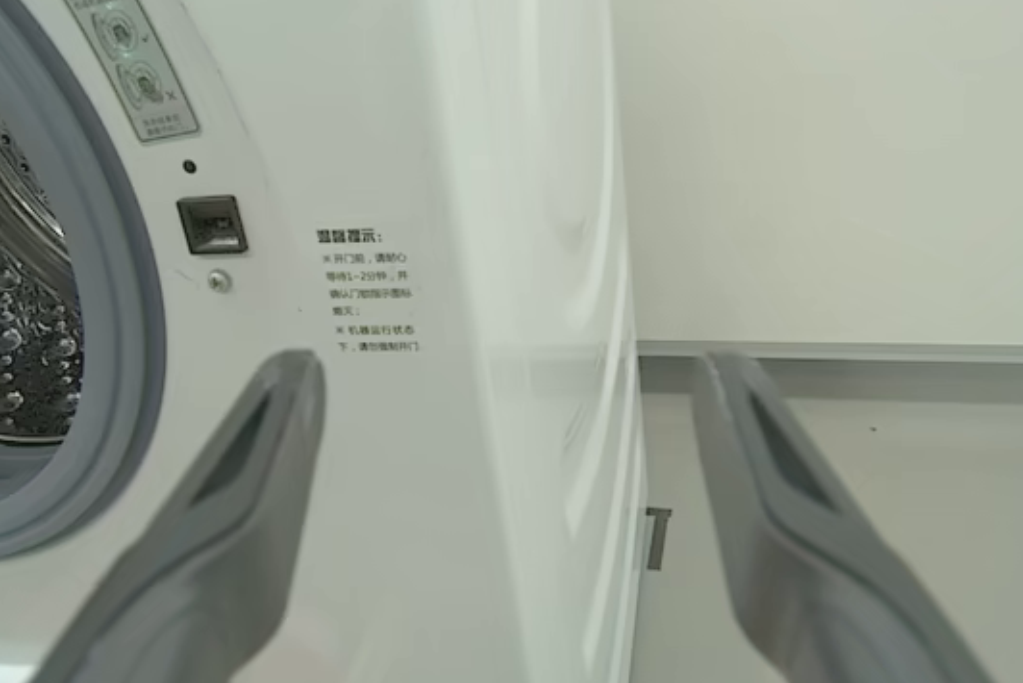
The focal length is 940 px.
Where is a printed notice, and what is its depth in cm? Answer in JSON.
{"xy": [372, 297], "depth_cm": 28.2}
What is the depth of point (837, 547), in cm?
8.1
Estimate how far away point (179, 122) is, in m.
0.287
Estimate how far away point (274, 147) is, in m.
0.266
